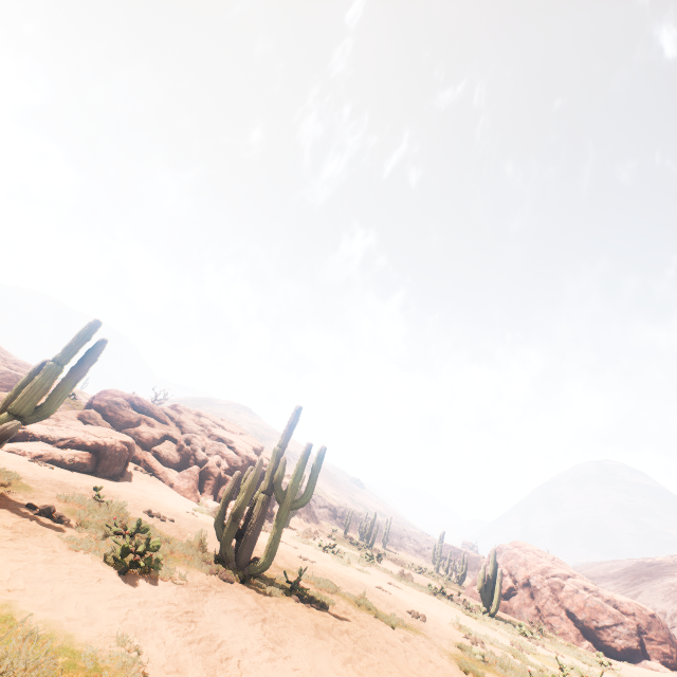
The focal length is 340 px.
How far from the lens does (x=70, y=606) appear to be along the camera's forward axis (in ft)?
11.6

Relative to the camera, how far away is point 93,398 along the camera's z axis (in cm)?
1888

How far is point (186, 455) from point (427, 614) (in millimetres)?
13283

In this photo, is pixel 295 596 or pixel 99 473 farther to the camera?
pixel 99 473

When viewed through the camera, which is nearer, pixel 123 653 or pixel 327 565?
pixel 123 653

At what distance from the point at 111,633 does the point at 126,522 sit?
435cm

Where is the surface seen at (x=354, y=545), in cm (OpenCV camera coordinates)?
(146, 1847, 3023)

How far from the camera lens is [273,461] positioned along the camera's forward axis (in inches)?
334

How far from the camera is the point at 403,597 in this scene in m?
12.4

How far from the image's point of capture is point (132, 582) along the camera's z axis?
4.76 meters

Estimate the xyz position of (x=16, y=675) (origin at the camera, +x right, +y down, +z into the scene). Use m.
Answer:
(-2.21, 2.31, 2.32)

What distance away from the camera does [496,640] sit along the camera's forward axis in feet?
35.7

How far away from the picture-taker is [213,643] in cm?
392

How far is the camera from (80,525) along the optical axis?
6.16 meters

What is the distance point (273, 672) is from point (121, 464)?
1189 cm

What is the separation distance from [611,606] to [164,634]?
28056 millimetres

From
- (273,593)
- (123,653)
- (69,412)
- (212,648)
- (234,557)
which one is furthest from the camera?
(69,412)

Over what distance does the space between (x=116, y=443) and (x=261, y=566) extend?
29.0 ft

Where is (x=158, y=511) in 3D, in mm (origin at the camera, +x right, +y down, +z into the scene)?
(-5528, 5301, 10375)

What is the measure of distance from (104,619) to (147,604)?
2.76 feet

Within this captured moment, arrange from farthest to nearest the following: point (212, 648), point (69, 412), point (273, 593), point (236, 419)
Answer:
point (236, 419)
point (69, 412)
point (273, 593)
point (212, 648)

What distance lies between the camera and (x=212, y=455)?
1844 centimetres

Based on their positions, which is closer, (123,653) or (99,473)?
(123,653)
